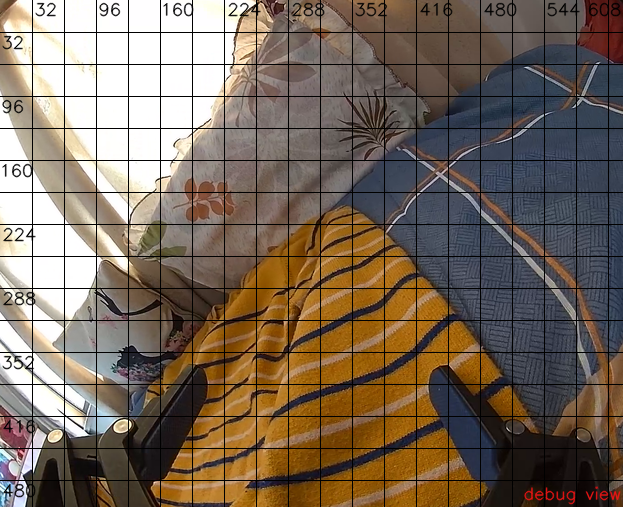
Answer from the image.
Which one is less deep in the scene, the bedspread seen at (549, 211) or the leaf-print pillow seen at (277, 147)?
The bedspread.

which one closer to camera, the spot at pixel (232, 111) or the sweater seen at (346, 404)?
The sweater seen at (346, 404).

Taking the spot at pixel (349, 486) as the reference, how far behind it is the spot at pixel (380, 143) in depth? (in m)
Approx. 0.264 m.

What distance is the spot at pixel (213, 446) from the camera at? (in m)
Approx. 0.206 m.

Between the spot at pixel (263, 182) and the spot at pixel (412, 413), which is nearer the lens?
The spot at pixel (412, 413).

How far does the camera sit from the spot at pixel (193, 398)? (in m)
Approx. 0.087 m.

